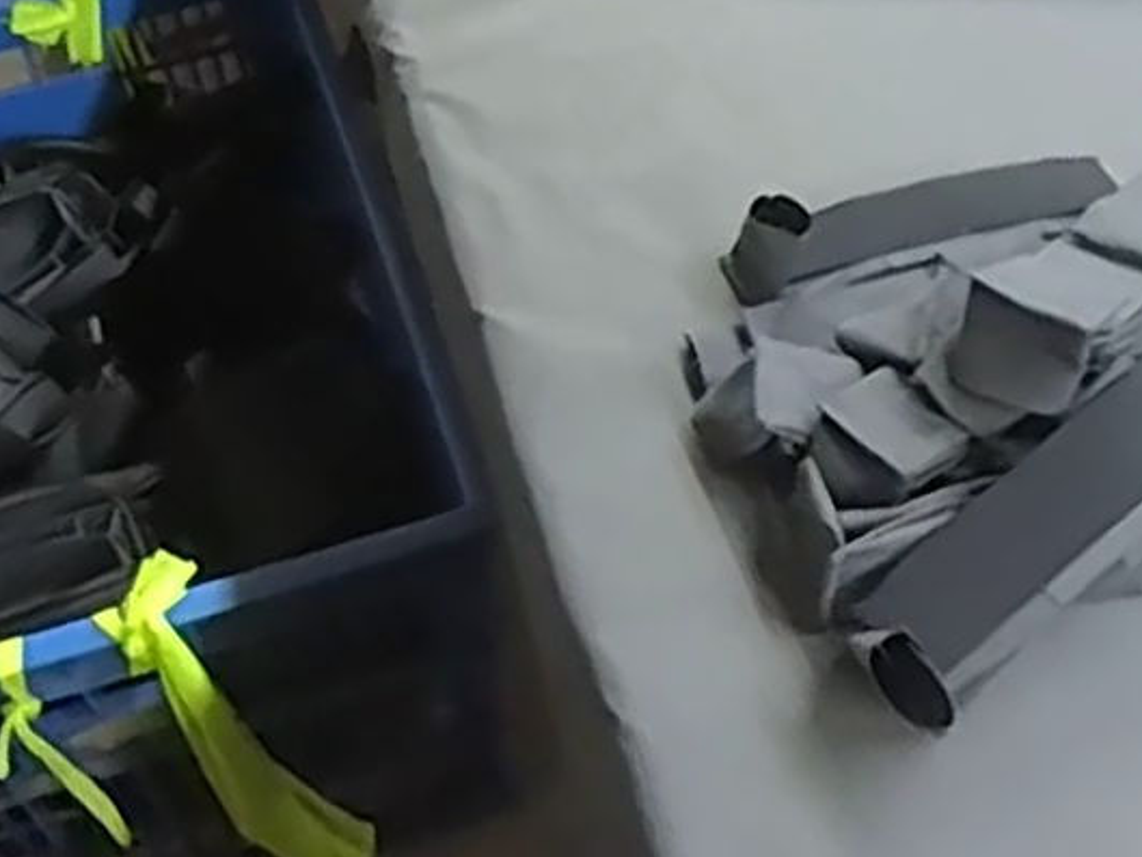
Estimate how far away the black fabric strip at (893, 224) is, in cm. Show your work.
Endpoints: (719, 268), (1097, 161)
Actual span ≈ 18.8 cm
Span in pixels = √((1097 − 719)² + (268 − 161)²) = 393 px
Focal length ≈ 1330 px
Distance = focal length × actual span / span in pixels = 1330 × 18.8 / 393 = 63.6 cm
